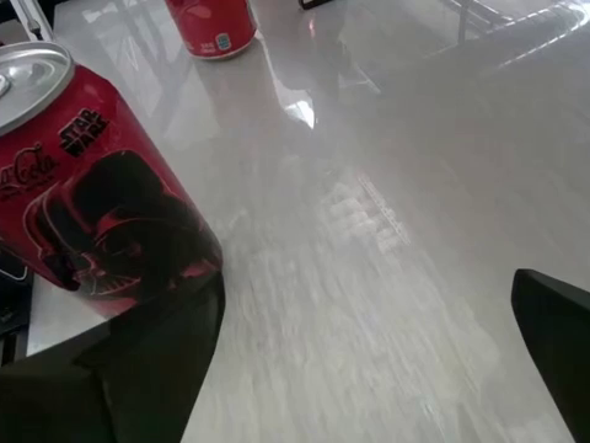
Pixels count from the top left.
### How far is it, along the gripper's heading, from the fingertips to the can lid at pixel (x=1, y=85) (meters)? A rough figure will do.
0.03 meters

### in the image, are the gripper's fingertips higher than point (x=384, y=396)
yes

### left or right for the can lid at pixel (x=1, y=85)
left

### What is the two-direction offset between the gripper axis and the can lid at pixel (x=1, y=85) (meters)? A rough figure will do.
left: 0.11 meters, up: 0.05 meters

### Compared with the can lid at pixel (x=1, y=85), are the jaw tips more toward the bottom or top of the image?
bottom

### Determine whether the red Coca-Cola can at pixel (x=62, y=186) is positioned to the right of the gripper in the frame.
no

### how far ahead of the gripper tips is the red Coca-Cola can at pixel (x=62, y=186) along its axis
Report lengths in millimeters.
20 millimeters

